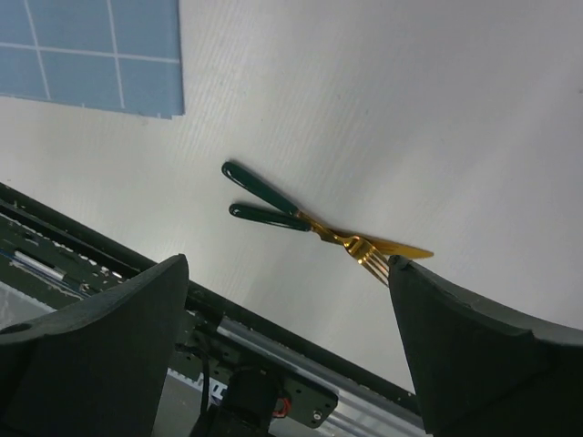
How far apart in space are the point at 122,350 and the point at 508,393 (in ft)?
0.293

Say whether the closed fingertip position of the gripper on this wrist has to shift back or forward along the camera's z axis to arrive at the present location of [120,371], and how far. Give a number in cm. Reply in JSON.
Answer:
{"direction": "back", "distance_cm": 5.8}

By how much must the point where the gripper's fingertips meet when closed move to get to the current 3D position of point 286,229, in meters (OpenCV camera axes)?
(-0.003, -0.007, 0.201)

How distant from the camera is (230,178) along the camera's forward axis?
340mm

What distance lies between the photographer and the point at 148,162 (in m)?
0.354

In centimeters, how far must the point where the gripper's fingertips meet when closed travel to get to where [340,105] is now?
18.1

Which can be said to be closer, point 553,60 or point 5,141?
point 553,60

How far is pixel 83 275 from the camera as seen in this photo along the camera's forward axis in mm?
445

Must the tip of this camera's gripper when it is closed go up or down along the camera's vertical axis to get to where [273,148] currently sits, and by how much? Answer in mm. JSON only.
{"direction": "up", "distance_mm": 80}

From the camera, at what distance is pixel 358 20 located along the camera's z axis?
10.21 inches

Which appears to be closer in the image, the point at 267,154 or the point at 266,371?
the point at 267,154

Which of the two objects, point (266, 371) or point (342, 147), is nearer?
point (342, 147)

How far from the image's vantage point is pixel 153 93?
12.61 inches

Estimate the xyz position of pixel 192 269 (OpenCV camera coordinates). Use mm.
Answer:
(-112, 56, 402)

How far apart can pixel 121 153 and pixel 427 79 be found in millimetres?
291

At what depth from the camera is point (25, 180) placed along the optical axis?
0.402 m

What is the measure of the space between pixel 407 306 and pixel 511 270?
9.69 inches

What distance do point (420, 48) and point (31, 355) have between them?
284mm

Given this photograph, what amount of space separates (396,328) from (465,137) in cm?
20.4

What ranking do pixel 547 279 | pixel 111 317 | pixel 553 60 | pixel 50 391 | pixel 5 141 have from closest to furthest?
pixel 50 391 < pixel 111 317 < pixel 553 60 < pixel 547 279 < pixel 5 141

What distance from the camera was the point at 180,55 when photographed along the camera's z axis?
300 millimetres

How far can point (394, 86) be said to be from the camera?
273 millimetres

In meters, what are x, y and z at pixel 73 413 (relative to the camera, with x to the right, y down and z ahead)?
(-0.045, 0.040, 0.073)

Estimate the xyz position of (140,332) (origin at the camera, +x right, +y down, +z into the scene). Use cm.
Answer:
(-4.4, 3.3, 10.3)

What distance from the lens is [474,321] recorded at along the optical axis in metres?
0.081

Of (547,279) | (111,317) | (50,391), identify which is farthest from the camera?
(547,279)

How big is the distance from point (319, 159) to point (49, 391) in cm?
27.0
